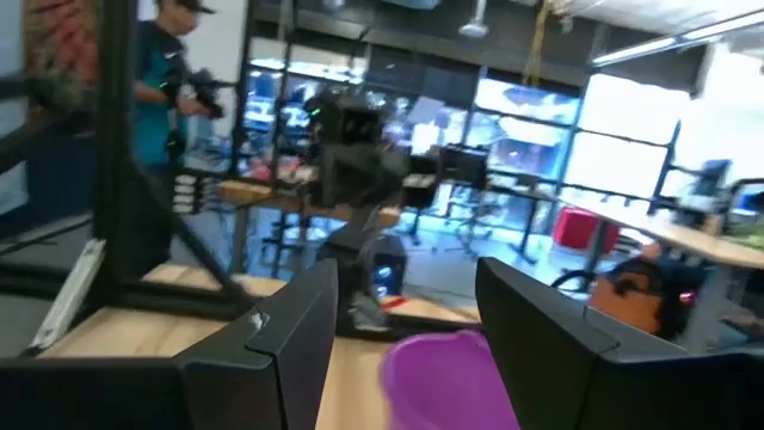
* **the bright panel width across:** 0.59 metres
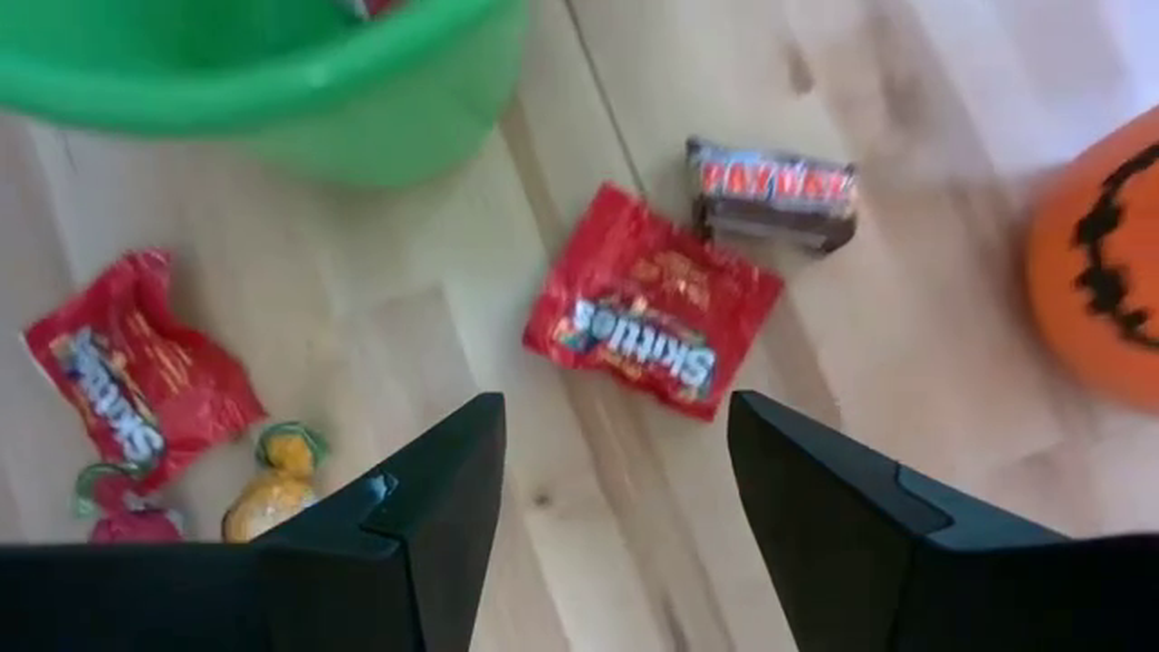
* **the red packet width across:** 0.08 metres
